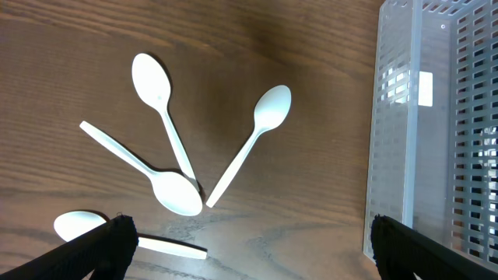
Would packing the white handle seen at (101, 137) away shrink the tally of items left of the gripper in the camera's view? Answer: yes
If a tag for the gripper must sit beside it facing away from the white handle, should it go on the gripper's left or right side? Answer: right
